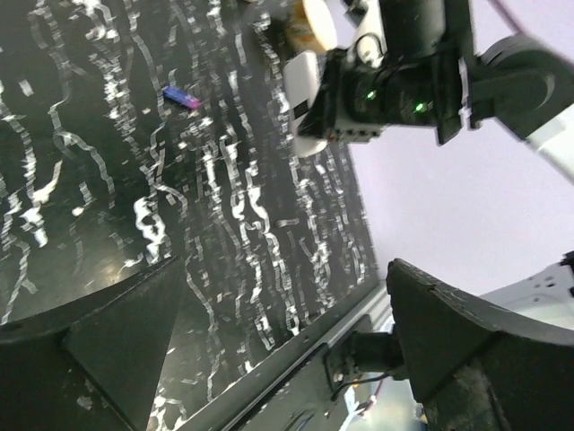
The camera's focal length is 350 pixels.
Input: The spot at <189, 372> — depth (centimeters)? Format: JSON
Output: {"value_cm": 32.1}
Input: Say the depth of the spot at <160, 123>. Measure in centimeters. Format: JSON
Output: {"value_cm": 35.4}
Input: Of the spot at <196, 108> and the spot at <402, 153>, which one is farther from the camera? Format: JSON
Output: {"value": "spot at <402, 153>"}
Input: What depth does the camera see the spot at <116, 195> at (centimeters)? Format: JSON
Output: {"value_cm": 29.6}
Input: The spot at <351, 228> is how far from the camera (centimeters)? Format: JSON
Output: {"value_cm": 71.4}
